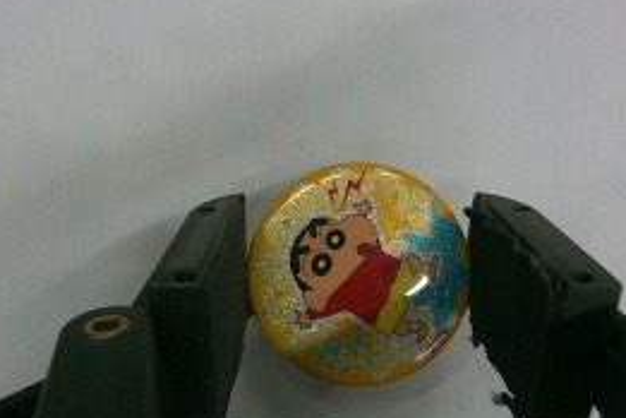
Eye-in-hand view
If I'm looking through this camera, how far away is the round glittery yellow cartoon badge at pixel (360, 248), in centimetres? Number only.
8.8
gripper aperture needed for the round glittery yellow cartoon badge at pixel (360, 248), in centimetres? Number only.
3.7
